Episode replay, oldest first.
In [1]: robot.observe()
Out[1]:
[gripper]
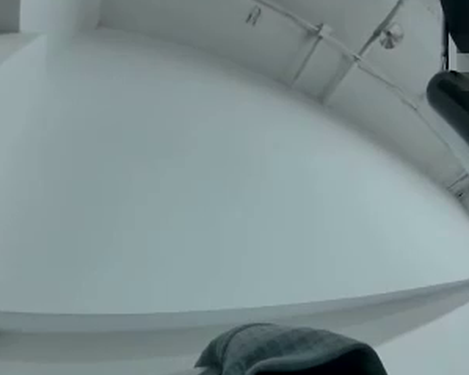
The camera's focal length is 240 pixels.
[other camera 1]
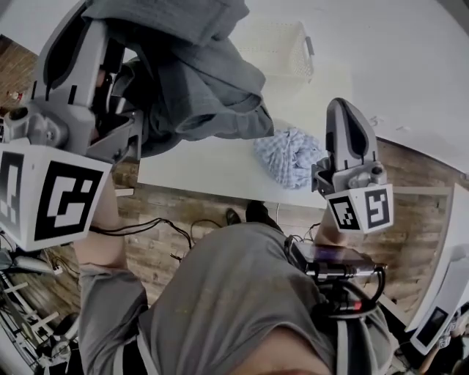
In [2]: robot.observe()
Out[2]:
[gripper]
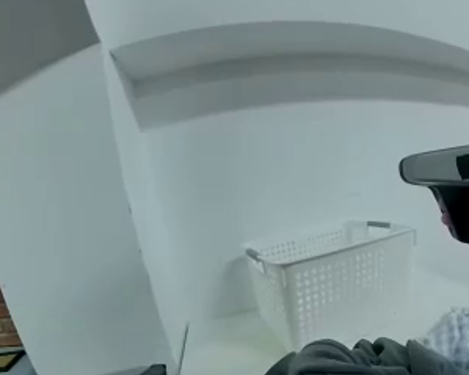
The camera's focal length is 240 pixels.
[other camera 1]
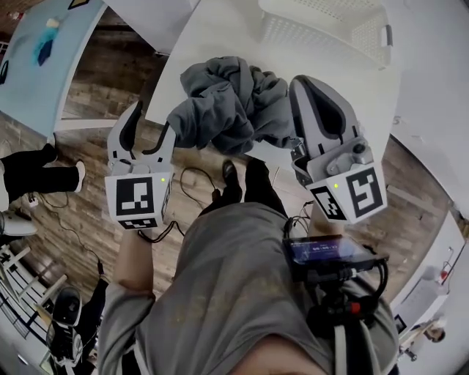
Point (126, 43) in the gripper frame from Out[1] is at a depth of 108 cm.
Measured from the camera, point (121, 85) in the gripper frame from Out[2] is 53 cm away.
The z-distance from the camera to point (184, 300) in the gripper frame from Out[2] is 59 cm.
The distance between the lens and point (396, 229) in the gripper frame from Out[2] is 49 cm.
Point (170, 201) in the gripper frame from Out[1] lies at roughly 46 cm from the camera.
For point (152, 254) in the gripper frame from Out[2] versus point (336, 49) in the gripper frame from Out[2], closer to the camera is point (152, 254) in the gripper frame from Out[2].
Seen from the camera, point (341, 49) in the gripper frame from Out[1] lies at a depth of 161 cm.
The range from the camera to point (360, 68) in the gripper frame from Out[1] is 173 cm.
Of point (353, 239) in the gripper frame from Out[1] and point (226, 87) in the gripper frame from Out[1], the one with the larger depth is point (226, 87) in the gripper frame from Out[1].
